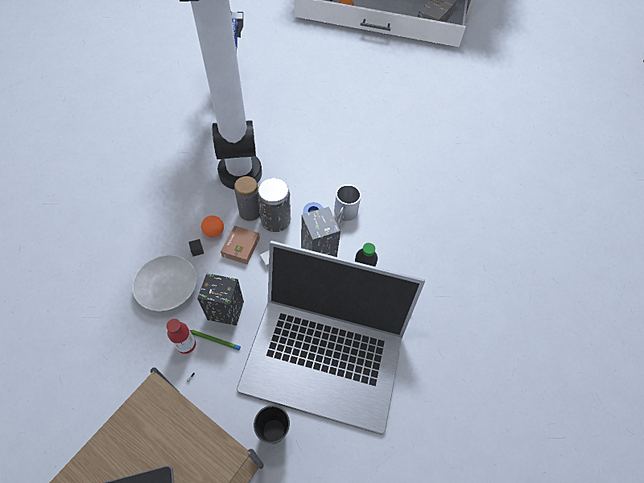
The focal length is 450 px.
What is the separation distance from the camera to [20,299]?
1117 mm

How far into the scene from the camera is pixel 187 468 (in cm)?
73.9

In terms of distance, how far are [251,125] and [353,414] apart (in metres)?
0.763

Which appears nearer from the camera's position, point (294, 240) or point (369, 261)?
point (369, 261)

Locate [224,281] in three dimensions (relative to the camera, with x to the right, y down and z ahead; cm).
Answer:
(-22.0, 9.1, 102.4)

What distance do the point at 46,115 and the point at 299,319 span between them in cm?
107.6

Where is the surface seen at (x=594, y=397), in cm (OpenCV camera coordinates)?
(63.5, 36.3, 105.0)

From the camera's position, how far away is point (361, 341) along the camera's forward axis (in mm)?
1085

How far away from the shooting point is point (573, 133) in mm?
1503

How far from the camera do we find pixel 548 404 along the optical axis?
1.037 meters

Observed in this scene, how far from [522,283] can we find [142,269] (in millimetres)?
991

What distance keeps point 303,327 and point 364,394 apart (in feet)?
0.697

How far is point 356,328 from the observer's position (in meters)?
1.101

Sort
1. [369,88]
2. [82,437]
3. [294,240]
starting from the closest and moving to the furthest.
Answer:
1. [82,437]
2. [294,240]
3. [369,88]

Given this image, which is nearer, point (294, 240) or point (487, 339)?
point (487, 339)

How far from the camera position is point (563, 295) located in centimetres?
118.6

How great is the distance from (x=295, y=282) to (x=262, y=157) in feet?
1.663

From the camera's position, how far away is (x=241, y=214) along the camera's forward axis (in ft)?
4.097

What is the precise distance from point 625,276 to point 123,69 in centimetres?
170.7

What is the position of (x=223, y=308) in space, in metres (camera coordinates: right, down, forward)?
(-0.224, 0.153, 1.023)

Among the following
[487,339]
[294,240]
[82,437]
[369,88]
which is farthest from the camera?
[369,88]

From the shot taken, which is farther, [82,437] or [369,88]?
[369,88]

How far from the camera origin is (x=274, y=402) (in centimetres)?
100.4
